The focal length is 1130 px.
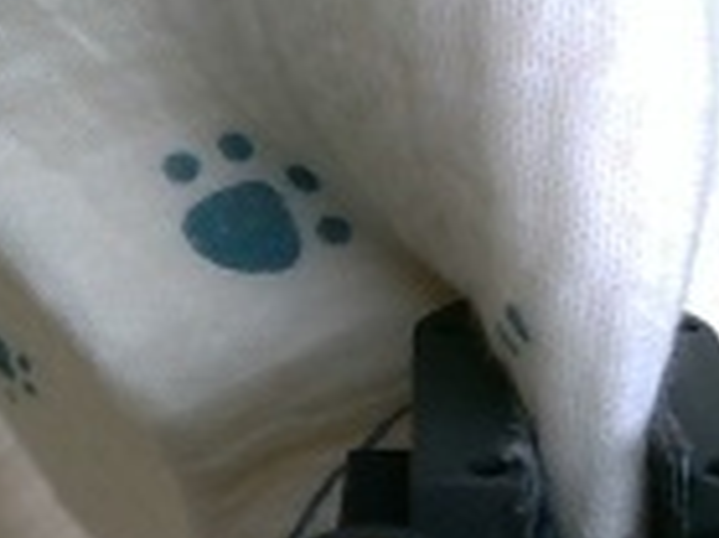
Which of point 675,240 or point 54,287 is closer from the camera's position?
point 675,240

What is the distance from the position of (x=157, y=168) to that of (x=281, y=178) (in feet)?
0.04

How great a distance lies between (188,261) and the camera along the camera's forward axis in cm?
11.9

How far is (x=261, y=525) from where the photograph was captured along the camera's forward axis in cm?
12.9

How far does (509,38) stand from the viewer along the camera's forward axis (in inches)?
3.48

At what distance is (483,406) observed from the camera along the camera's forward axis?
0.298ft

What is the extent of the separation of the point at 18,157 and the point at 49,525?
14.2cm

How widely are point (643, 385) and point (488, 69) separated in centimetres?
2.8

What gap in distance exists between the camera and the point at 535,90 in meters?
0.09

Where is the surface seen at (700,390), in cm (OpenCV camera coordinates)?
(2.7, 1.0, 8.7)

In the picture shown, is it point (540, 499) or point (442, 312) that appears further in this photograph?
point (442, 312)

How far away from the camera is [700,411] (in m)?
0.09

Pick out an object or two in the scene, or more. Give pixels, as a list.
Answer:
- cloth (447, 33)

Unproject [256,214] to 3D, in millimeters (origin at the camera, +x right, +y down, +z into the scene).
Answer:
(-11, -6, 120)

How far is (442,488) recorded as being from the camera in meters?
0.08

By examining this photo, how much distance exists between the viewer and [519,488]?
81 millimetres

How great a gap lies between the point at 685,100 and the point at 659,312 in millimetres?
17
